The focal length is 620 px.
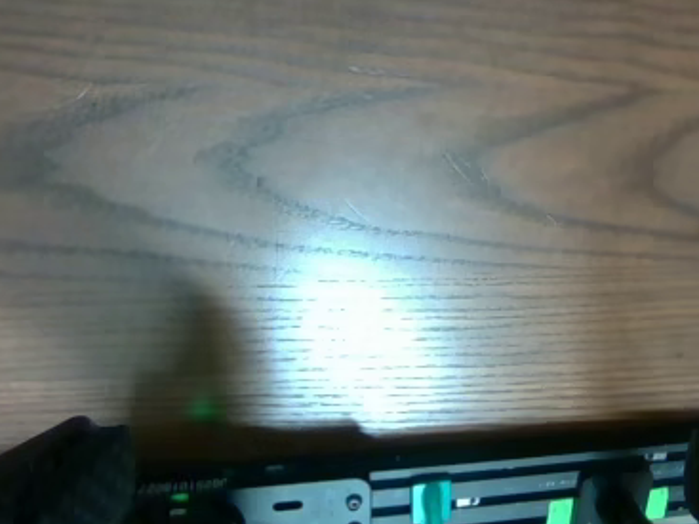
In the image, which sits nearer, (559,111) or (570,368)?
(559,111)

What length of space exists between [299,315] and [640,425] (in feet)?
0.742

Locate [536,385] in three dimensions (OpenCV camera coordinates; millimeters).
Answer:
(110, 73, 358)

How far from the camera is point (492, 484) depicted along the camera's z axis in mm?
360

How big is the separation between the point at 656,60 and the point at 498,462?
9.23 inches

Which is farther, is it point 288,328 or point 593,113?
point 288,328

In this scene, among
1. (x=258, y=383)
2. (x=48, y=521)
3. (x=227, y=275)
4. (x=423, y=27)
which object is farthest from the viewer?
(x=258, y=383)

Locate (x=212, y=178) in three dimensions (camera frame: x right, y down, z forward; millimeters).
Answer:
(-63, -40, 297)

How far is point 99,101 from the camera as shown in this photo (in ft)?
0.922

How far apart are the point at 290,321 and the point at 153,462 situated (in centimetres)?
11.5

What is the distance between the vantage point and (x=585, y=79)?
28.8 centimetres

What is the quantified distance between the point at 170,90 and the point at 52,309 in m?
0.125

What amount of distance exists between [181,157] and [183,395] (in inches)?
5.12

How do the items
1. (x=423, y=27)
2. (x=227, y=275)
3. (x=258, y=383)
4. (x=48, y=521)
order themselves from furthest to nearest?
(x=258, y=383), (x=227, y=275), (x=423, y=27), (x=48, y=521)

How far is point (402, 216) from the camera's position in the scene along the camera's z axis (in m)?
0.310

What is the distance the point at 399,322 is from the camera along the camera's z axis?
1.097 ft

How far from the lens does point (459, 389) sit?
0.354 metres

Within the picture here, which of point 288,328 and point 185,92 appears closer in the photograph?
point 185,92

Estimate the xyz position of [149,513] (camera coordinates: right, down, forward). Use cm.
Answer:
(-10.1, 12.8, 33.2)

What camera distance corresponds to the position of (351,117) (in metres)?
0.289

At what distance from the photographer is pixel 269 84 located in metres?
0.281

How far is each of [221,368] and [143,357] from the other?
3.9 centimetres

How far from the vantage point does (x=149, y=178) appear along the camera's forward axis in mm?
296
